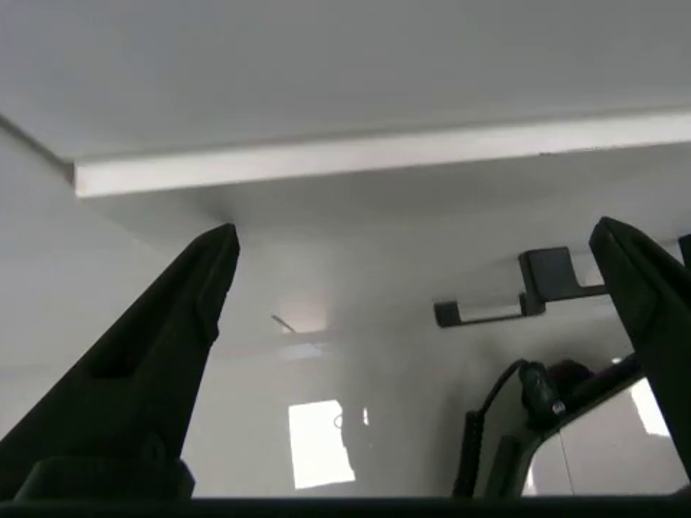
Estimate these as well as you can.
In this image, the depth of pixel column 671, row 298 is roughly 3.5 inches.
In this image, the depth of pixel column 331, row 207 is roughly 5.6 inches.
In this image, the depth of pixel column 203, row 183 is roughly 4.8 inches.
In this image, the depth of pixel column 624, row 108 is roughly 4.9 inches.
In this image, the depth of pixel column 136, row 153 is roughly 4.7 inches.
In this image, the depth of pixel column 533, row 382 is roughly 15.5 inches.
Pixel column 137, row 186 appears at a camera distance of 4.8 inches.
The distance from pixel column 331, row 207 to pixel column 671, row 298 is 3.6 inches.
